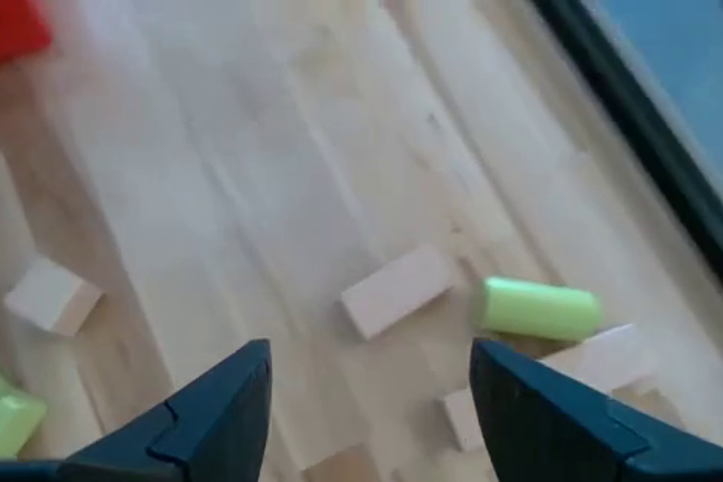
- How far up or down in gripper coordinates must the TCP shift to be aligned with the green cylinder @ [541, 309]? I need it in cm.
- Down 5.5 centimeters.
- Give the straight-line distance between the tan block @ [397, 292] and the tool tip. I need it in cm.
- 16.8 centimeters.
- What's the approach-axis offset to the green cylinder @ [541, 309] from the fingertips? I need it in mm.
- 146 millimeters.
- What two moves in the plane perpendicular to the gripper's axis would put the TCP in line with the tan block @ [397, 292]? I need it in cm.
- Right 2.7 centimeters / down 5.1 centimeters.
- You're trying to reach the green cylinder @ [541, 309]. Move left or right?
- Right.
